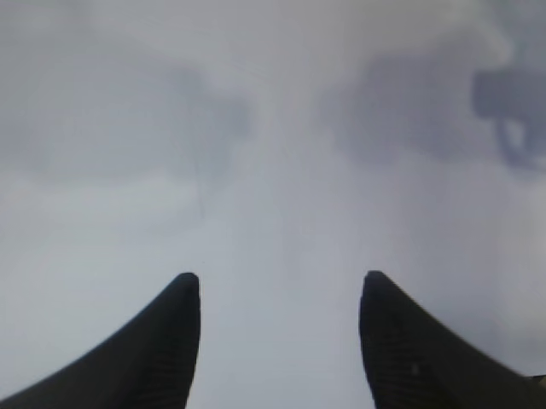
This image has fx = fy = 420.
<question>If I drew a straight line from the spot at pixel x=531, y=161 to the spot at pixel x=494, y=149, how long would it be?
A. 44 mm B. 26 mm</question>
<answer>B. 26 mm</answer>
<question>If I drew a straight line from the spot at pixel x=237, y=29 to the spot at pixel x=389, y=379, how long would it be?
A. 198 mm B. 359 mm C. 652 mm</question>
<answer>A. 198 mm</answer>
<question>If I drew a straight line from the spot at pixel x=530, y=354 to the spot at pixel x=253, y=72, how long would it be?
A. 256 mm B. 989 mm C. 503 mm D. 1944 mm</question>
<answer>A. 256 mm</answer>
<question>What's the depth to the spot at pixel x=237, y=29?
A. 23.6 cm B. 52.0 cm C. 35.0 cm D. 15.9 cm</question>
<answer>A. 23.6 cm</answer>
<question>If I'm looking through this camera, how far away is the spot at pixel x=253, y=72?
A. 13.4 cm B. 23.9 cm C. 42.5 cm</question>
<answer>B. 23.9 cm</answer>
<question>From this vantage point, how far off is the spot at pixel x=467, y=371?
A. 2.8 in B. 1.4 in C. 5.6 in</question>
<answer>A. 2.8 in</answer>
